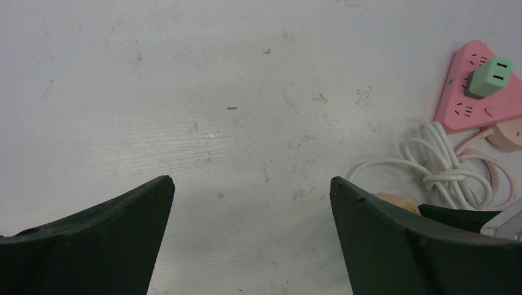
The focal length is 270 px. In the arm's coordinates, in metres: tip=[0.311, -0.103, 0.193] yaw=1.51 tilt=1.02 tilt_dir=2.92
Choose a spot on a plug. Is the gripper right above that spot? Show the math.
Plug: pixel (488, 79)
Where the gripper would land: (218, 181)
Offset right in the image ≈ 0.335 m
Offset up in the image ≈ 0.134 m
Image right, in the arm's axes = (cos(yaw), sin(yaw)) = (cos(1.51), sin(1.51)) = (0.061, 0.998)
Image up, in the arm's axes = (-sin(yaw), cos(yaw)) = (-0.998, 0.061)
Move = offset right × image right + offset up × image up = 0.335 × (0.061, 0.998) + 0.134 × (-0.998, 0.061) = (-0.113, 0.343) m
New position = tip + move = (0.311, -0.103) + (-0.113, 0.343) = (0.198, 0.240) m
Distance to move = √((-0.113)² + 0.343²) = 0.361 m
Lined up (within 0.02 m)? 0.361 ≥ 0.02, so no
